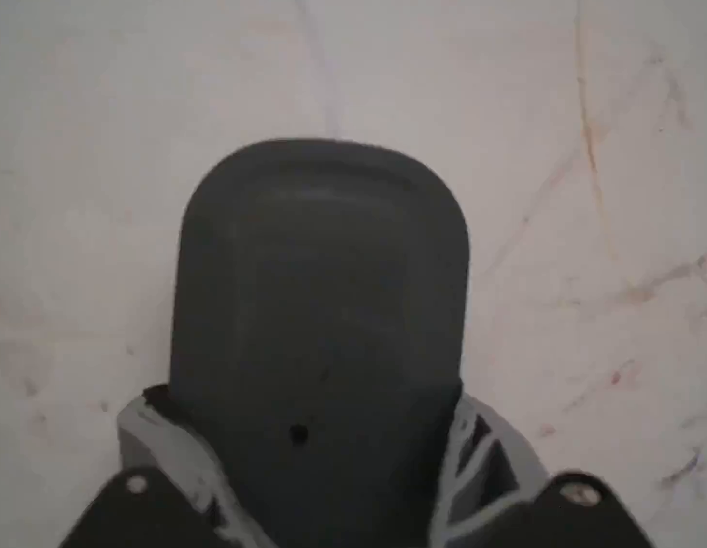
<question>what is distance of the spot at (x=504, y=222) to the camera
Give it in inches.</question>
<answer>about 5in</answer>
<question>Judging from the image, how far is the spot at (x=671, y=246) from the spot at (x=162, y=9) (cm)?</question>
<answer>about 15cm</answer>
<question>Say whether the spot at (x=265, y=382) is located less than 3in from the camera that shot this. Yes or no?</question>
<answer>no</answer>
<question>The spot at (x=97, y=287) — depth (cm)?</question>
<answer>about 11cm</answer>
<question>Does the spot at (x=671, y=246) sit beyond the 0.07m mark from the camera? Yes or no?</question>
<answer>yes</answer>
